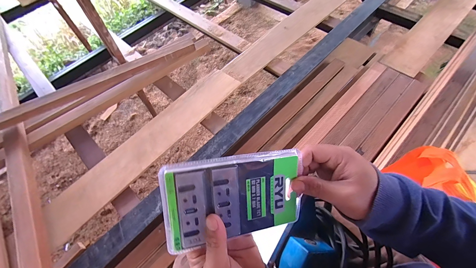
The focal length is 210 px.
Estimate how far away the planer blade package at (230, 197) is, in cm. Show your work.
Opposite edges: (162, 215), (300, 197)
True size: about 15.6 cm
Size in pixels = sqrt((300 - 162)^2 + (215 - 197)^2) = 139 px
Distance from the camera = focal length * true size / size in pixels = 210 * 15.6 / 139 = 23.6 cm
